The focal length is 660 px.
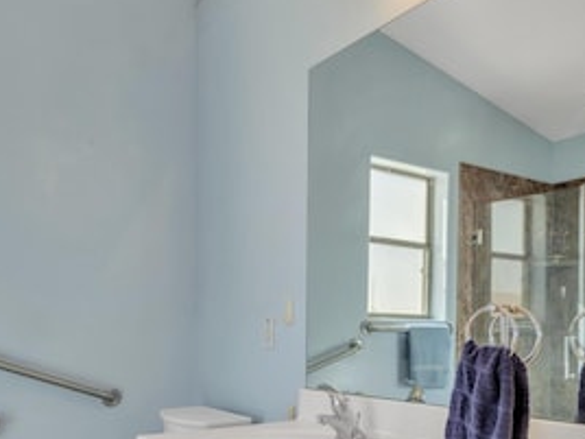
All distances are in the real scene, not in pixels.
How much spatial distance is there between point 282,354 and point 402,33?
110 cm

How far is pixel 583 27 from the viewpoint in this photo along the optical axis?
1.36 m

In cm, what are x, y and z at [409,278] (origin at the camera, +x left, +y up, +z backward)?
(-33, -17, -181)

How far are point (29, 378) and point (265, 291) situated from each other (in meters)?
1.01

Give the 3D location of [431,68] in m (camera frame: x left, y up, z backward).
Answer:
(-0.38, 0.39, -1.80)

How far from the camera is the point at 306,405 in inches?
81.8

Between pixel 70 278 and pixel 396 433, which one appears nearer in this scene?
pixel 396 433

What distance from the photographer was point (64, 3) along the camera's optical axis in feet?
9.52

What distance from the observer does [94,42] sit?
9.64ft

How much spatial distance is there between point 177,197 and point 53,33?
2.54 ft

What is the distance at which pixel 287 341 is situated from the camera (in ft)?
7.35

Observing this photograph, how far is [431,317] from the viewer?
1.71 m

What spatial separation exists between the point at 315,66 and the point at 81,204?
119cm

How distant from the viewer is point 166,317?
293 cm

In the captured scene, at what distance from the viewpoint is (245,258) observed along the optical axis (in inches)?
101

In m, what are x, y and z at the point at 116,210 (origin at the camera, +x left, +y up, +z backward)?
(0.71, 0.02, -2.90)

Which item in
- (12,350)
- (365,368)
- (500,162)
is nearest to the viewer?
(500,162)

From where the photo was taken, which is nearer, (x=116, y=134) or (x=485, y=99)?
(x=485, y=99)

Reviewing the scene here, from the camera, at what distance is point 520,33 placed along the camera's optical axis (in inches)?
61.1

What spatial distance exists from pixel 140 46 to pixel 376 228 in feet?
5.20

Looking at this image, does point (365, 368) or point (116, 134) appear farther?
point (116, 134)

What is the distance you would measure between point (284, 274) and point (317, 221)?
256 mm

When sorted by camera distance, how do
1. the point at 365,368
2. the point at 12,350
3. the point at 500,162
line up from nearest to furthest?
1. the point at 500,162
2. the point at 365,368
3. the point at 12,350
